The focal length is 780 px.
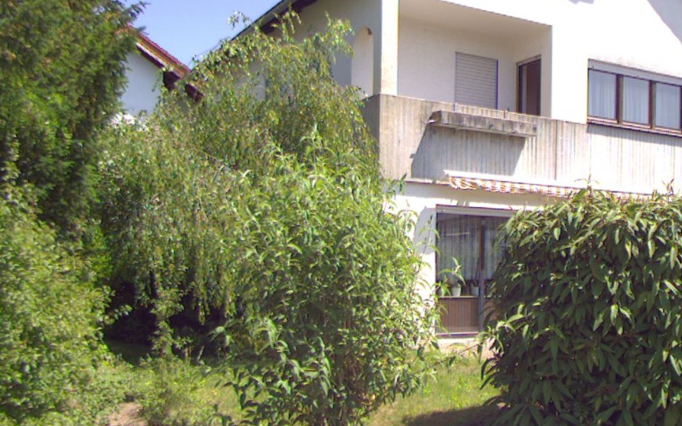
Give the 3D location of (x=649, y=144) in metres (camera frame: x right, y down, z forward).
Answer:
(5.88, -1.27, 14.34)

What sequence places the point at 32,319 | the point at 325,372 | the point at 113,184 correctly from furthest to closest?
the point at 113,184 → the point at 325,372 → the point at 32,319

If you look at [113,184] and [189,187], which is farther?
[113,184]

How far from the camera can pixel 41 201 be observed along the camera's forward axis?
913 centimetres

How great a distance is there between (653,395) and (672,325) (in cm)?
45

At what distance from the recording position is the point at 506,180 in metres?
12.5

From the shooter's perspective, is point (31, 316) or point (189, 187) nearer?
point (31, 316)

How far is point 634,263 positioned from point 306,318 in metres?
2.20

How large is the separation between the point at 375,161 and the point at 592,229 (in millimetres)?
6303

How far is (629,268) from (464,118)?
293 inches

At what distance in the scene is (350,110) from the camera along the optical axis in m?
10.5

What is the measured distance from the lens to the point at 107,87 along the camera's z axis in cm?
908

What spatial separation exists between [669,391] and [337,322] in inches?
84.7

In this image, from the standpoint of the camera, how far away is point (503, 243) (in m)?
6.08

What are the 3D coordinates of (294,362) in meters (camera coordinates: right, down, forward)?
(-0.25, 0.79, 4.26)

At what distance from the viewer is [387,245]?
4.75 m

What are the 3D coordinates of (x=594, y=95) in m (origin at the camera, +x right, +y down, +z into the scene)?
(4.82, -2.14, 14.45)

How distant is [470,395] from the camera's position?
6.75 meters

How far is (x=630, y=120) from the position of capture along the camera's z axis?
46.8 ft

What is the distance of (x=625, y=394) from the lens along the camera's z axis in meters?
4.81

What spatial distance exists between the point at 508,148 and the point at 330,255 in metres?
8.72

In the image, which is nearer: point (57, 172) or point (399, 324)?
point (399, 324)

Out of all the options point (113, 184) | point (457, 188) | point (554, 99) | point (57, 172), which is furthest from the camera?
point (554, 99)
